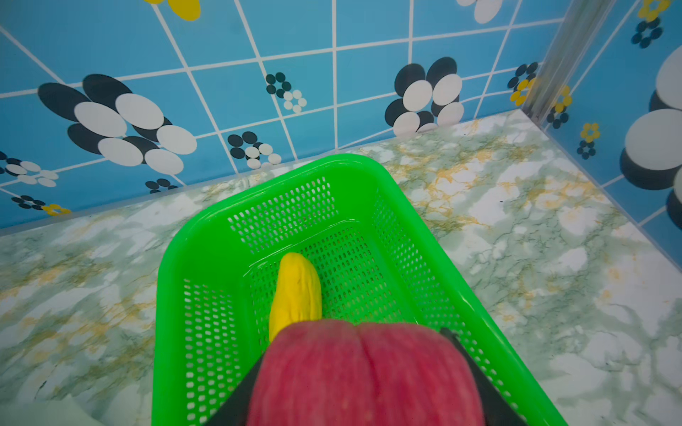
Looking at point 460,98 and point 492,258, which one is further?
point 460,98

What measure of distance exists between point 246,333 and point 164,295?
0.100m

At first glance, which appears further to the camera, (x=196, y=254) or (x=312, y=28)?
(x=312, y=28)

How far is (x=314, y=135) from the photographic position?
449 mm

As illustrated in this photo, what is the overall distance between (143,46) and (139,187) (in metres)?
0.259

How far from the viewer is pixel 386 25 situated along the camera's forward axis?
0.339m

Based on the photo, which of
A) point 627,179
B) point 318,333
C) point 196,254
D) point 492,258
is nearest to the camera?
point 318,333

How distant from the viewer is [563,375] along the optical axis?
0.807 feet

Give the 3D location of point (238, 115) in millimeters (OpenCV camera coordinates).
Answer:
(-200, -141, 391)

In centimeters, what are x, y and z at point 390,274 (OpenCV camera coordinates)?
(4.1, 8.4, 31.1)

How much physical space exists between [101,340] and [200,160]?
276 mm

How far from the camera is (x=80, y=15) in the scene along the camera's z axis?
27.0cm

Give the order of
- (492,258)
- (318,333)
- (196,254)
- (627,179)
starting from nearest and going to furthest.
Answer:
(318,333) < (196,254) < (492,258) < (627,179)

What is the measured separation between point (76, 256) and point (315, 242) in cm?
38.6

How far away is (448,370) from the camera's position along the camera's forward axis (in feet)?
0.210

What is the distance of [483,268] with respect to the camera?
31.1 centimetres

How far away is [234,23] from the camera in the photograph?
303 mm

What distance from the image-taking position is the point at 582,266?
301 millimetres

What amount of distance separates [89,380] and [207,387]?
0.652 feet

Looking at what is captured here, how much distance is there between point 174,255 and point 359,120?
1.118 feet

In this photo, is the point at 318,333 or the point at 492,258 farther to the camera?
the point at 492,258

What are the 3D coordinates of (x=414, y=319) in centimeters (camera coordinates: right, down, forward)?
(6.4, 12.4, 28.1)

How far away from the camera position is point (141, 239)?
0.383m
